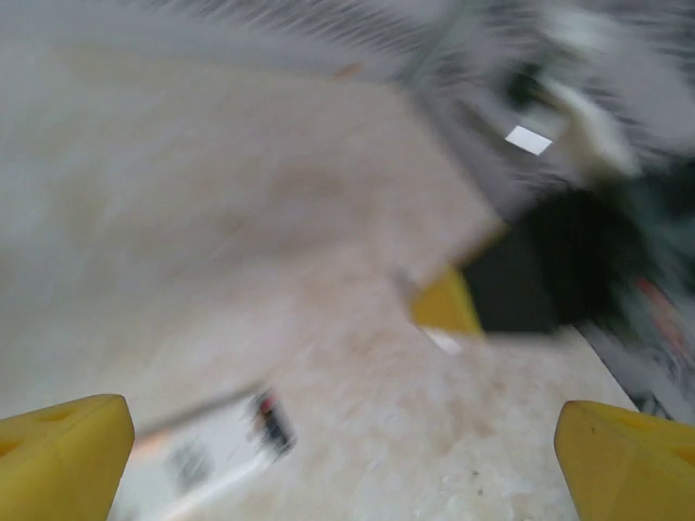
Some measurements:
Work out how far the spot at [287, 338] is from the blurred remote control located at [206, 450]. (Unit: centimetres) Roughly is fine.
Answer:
Approx. 12 cm
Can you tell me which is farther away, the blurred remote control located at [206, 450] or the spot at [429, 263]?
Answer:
The spot at [429, 263]
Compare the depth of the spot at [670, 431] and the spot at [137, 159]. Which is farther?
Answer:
The spot at [137, 159]
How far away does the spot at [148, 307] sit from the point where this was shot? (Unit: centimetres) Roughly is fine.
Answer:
Approx. 33 cm
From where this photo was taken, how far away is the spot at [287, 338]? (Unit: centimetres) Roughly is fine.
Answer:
Approx. 38 cm
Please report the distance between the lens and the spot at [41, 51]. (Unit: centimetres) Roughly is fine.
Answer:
Approx. 41 cm
